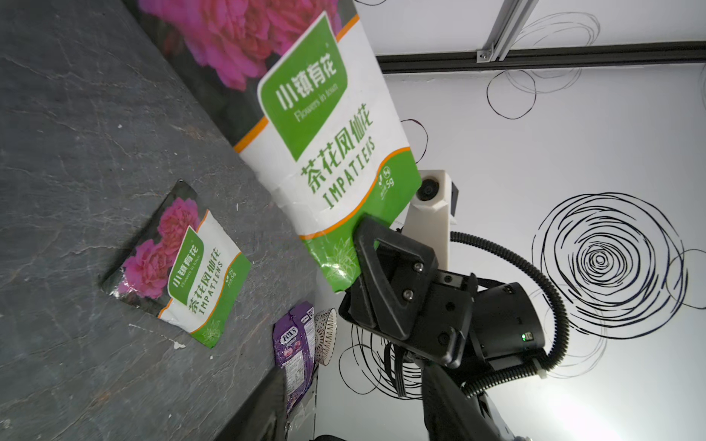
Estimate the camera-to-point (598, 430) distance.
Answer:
about 573 millimeters
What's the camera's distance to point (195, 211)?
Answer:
about 247 millimeters
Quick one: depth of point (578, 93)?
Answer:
about 622 millimeters
